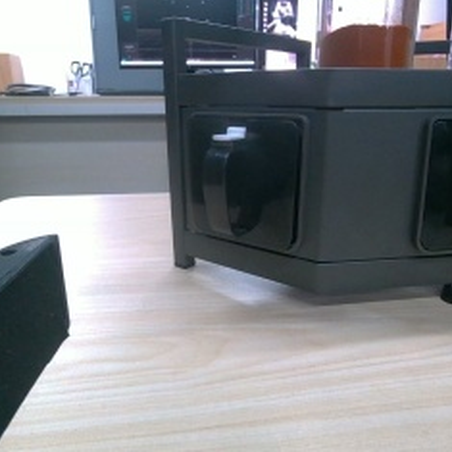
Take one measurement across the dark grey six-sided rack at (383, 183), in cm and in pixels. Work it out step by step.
True size ≈ 11.3 cm
Edges: (374, 290), (400, 70)
Size in pixels = √((400 - 374)² + (290 - 70)²) = 222 px
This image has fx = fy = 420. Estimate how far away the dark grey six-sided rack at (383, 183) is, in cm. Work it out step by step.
Distance = focal length × true size / size in pixels = 420 × 11.3 / 222 = 21.4 cm
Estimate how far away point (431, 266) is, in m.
0.230
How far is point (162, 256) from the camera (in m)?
0.299
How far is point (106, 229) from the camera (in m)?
0.358
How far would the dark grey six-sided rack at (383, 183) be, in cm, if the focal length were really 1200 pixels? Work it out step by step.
Distance = focal length × true size / size in pixels = 1200 × 11.3 / 222 = 61.1 cm
